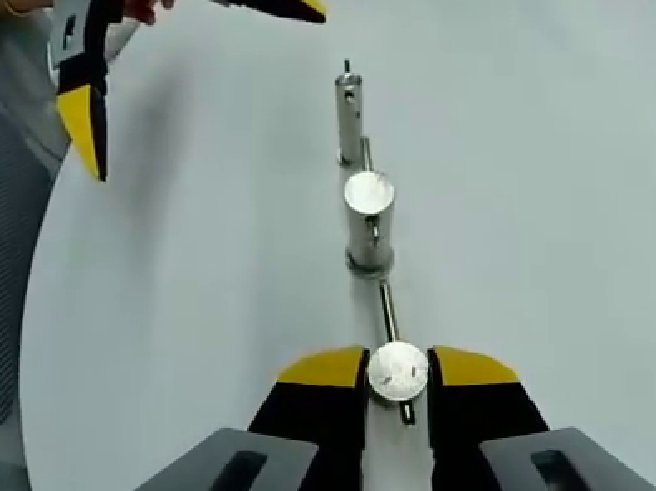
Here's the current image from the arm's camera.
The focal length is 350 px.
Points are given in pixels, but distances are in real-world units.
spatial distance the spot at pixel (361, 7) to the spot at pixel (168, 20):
25 cm
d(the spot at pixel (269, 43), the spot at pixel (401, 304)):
26 cm
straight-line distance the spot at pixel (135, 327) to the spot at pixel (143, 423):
6 cm
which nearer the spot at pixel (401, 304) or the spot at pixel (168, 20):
the spot at pixel (401, 304)
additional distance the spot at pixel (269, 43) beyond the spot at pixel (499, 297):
12 cm
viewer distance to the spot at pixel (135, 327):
18 cm
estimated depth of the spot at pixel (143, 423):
16 cm
